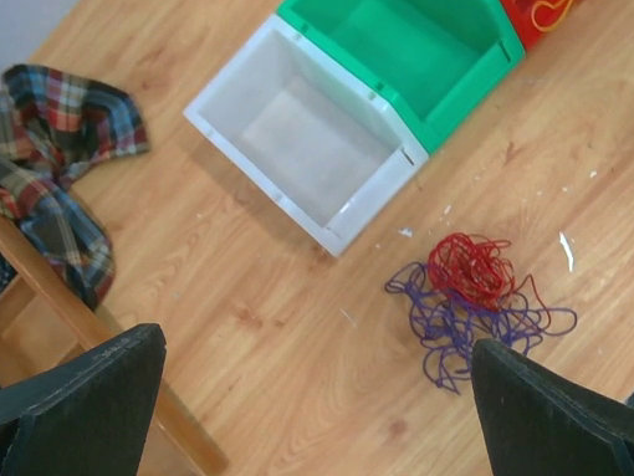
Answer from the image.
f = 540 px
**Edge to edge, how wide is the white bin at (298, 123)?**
119 millimeters

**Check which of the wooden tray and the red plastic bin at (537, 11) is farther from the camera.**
the wooden tray

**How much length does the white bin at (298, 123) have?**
185 millimeters

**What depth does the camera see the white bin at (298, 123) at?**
531 millimeters

